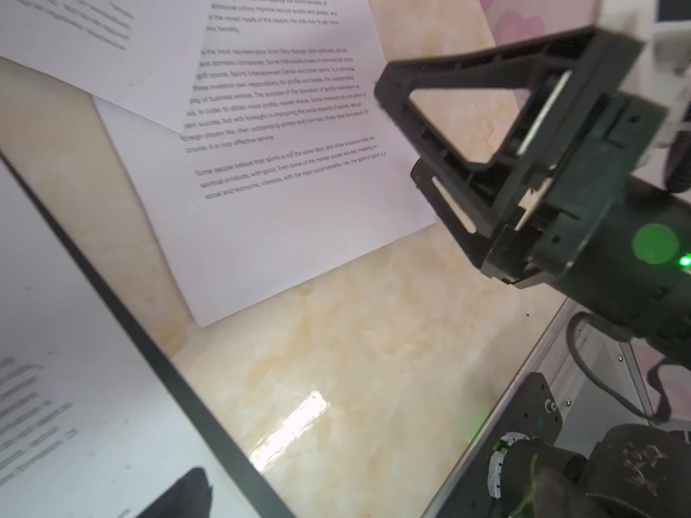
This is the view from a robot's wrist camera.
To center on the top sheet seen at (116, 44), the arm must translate left.
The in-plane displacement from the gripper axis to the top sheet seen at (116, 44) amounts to 13.0 centimeters left and 11.9 centimeters up.
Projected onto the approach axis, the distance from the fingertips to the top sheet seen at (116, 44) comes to 15.3 centimeters.
